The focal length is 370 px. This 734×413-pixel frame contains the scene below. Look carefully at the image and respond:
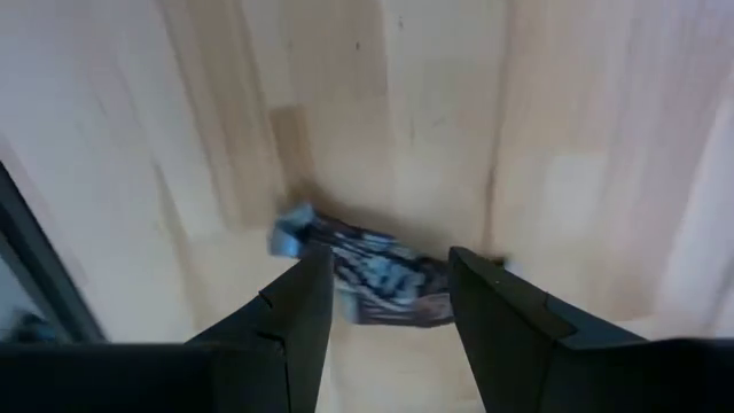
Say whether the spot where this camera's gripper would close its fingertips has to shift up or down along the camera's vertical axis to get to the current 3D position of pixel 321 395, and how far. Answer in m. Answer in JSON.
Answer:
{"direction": "down", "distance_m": 0.085}

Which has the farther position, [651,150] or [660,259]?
[660,259]

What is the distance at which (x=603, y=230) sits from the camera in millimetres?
169

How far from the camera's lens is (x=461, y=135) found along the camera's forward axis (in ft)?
0.47

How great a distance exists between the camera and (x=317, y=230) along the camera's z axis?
0.453ft

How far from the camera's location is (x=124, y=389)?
0.04m

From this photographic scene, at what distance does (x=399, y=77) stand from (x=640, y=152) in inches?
4.19

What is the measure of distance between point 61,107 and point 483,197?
6.21 inches

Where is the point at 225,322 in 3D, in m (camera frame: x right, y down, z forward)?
(-0.024, 0.021, 0.065)

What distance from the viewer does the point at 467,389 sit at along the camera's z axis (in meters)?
0.21

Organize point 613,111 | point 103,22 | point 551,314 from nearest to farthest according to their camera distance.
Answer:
point 551,314 < point 103,22 < point 613,111

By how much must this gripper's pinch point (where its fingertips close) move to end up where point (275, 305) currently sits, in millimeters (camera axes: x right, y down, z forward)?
(-27, 1, -39)

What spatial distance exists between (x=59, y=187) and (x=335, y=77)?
110 millimetres

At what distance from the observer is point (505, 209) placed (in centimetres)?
15.9

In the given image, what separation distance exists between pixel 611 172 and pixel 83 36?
200 millimetres

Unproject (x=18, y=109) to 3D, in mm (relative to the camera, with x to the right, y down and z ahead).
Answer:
(-116, -32, 124)

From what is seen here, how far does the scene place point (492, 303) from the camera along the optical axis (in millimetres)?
78

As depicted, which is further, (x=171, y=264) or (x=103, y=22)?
(x=171, y=264)

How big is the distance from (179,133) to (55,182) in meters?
0.05

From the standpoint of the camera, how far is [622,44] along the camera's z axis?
13.2cm

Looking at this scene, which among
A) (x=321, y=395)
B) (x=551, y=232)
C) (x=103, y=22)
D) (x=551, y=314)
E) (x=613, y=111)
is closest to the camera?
(x=551, y=314)

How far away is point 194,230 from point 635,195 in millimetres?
188

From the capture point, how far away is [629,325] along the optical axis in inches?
7.84

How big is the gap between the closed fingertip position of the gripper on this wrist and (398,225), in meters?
0.05

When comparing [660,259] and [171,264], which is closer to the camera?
[171,264]

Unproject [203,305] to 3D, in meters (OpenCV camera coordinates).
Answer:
(-0.072, 0.046, 0.167)

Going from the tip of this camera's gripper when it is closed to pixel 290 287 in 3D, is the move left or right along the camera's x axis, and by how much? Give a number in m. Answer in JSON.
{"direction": "left", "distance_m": 0.026}
